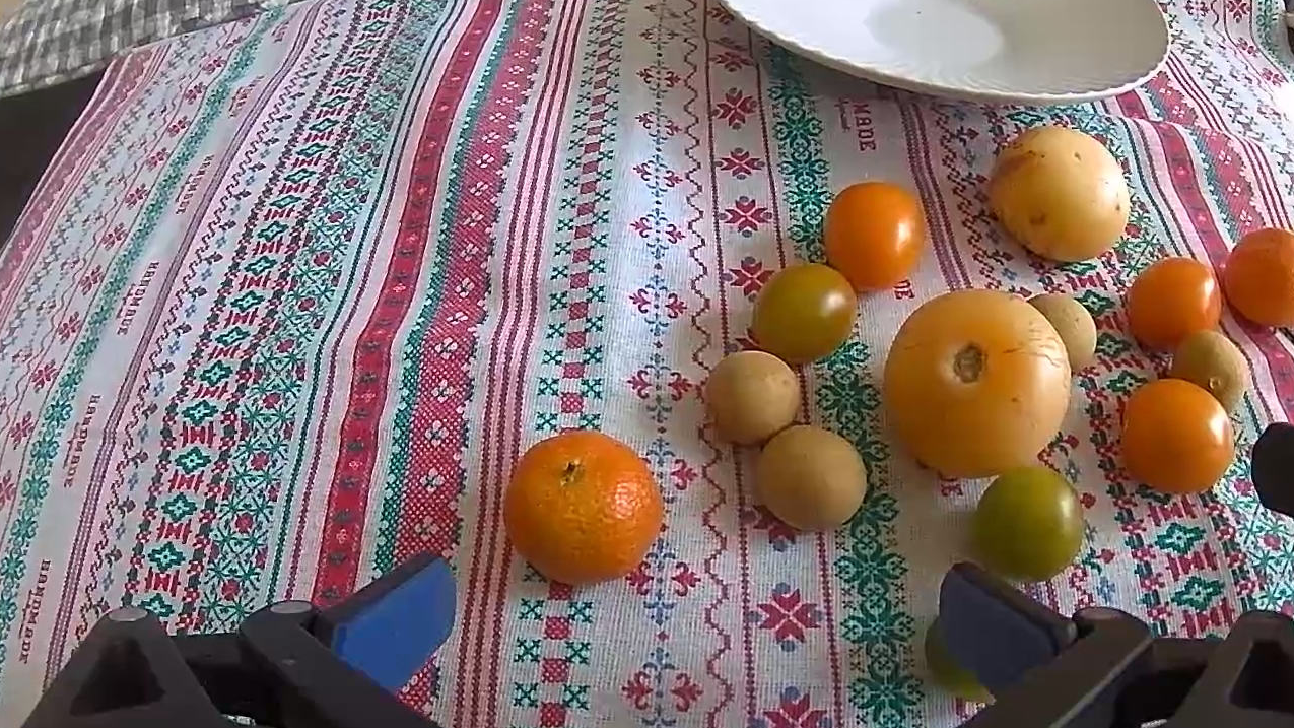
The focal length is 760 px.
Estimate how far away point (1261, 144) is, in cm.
26.0
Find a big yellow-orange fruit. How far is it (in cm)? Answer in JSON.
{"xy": [977, 382], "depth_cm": 17.8}
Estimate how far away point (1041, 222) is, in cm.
22.9
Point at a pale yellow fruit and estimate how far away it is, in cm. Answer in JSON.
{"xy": [1059, 191], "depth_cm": 22.3}
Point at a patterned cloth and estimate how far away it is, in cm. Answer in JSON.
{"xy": [417, 306], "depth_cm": 24.6}
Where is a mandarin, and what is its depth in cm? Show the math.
Pixel: (585, 506)
Edges: (506, 527), (658, 487)
Size in pixels = √((658 − 506)² + (527 − 487)²) = 157 px
Real size ≈ 3.7 cm
Distance from the camera = focal length × real size / size in pixels = 760 × 3.7 / 157 = 17.9 cm
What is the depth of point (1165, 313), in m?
0.208
